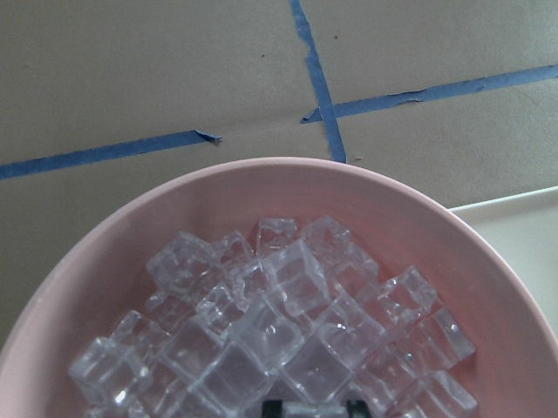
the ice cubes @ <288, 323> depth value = 176 millimeters
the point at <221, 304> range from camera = 183 millimeters
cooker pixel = not in view
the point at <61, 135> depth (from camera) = 263 millimeters
